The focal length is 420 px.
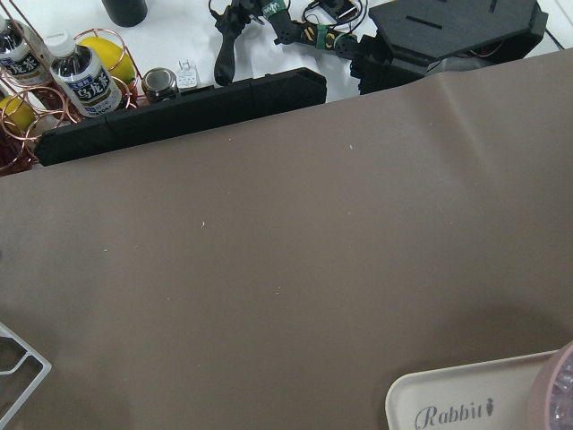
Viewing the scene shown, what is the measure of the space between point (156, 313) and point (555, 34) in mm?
828

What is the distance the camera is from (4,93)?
2.103 feet

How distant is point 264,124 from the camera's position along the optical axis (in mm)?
565

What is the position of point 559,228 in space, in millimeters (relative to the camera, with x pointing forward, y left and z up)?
(510, -334, -14)

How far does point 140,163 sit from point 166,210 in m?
0.079

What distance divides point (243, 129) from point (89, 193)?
0.213 m

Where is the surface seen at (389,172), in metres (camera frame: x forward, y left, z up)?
(0.538, -0.132, 0.058)

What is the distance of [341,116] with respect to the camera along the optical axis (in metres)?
0.568

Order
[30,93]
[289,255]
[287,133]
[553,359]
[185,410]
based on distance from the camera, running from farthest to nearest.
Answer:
[30,93] > [287,133] > [289,255] > [185,410] > [553,359]

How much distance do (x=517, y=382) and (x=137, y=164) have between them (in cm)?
51.7

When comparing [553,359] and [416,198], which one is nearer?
[553,359]

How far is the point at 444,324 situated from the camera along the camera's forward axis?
0.470m

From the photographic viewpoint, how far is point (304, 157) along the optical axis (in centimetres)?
54.6

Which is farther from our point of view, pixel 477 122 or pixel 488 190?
pixel 477 122

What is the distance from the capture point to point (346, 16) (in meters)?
0.763

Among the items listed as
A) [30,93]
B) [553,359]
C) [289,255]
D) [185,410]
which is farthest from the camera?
[30,93]

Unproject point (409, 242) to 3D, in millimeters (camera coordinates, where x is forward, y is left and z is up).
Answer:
(504, -148, -30)

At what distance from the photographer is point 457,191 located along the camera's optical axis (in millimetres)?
528

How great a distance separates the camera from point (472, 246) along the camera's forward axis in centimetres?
50.2

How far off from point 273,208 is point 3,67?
0.408m

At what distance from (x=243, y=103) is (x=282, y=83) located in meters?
0.059

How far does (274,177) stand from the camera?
0.536 meters

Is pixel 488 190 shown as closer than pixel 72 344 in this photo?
No
